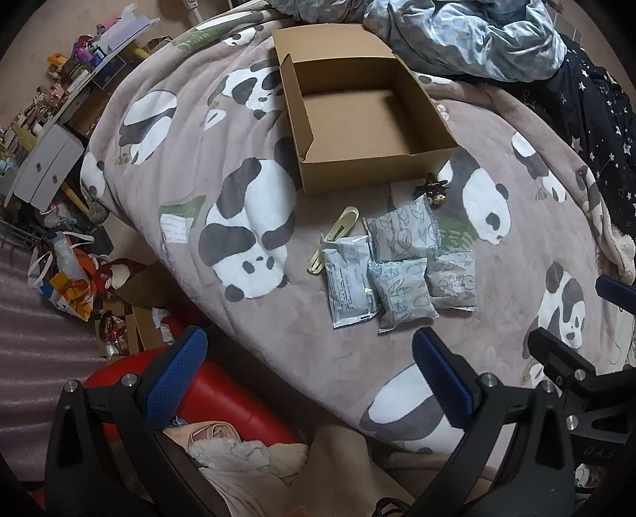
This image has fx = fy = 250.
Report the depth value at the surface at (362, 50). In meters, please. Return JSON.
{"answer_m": 0.352}
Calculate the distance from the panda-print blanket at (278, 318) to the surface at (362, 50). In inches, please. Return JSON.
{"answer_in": 20.7}
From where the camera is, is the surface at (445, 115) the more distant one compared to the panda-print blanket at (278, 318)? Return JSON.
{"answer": true}
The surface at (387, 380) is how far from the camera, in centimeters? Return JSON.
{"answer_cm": 31.5}
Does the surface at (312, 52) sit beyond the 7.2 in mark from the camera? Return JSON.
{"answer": true}
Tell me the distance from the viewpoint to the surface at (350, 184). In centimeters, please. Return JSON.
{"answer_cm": 35.2}
